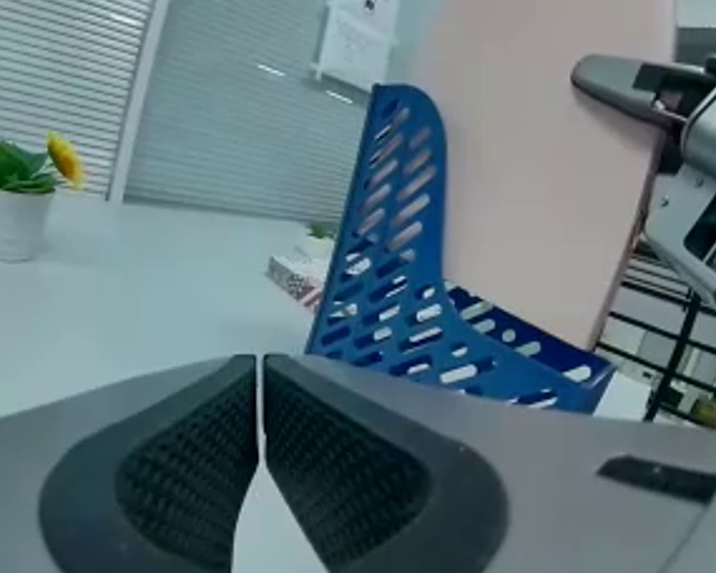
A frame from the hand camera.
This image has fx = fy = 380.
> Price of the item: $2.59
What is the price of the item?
$2.59
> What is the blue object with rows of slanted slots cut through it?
It is a blue plastic file holder.
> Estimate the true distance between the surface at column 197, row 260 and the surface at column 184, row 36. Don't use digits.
Sixty-two centimetres
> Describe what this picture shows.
A wrist camera looks past its dark gripper fingers at a white table with a blue slotted file holder, a large pale pink board, a potted yellow flower and another robot gripper at the right, with window blinds behind.
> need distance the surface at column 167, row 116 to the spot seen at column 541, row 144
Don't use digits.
Eighty-eight centimetres
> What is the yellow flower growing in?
A white pot
